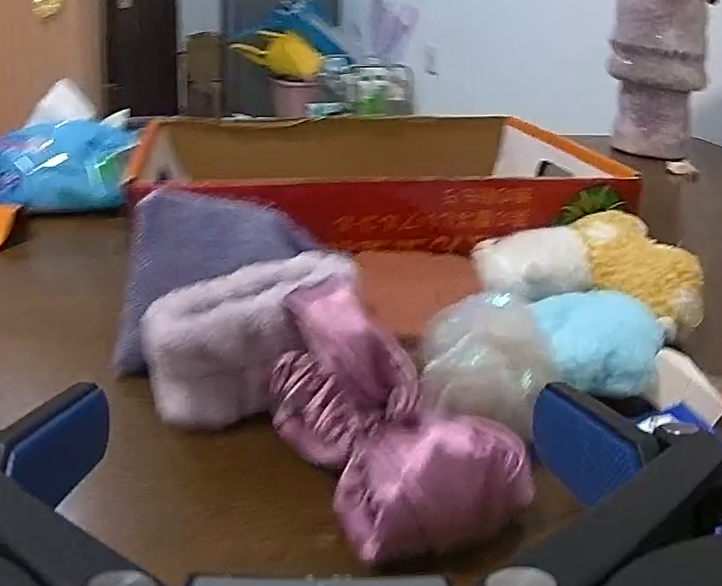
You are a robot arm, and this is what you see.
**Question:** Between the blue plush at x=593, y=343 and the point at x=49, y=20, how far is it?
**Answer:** ~55.0 cm

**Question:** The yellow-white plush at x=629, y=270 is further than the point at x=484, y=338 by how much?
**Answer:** ~9.4 cm

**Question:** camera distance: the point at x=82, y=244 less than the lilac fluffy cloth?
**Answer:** no

